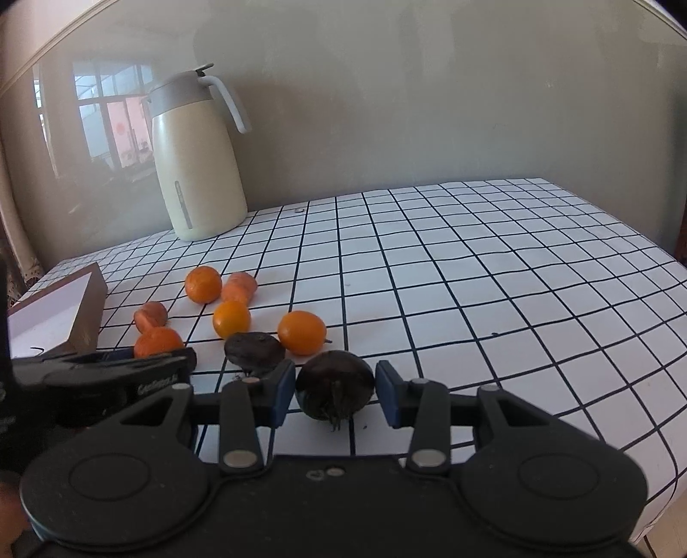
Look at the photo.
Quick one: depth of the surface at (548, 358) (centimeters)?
roughly 17.8 centimeters
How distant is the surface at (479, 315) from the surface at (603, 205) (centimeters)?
roughly 64.9 centimeters
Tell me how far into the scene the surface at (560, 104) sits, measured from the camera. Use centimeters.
roughly 44.0 centimeters
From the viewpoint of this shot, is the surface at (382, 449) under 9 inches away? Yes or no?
yes
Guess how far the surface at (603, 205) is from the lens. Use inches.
roughly 21.2 inches
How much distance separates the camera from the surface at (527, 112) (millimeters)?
roughly 459 millimeters
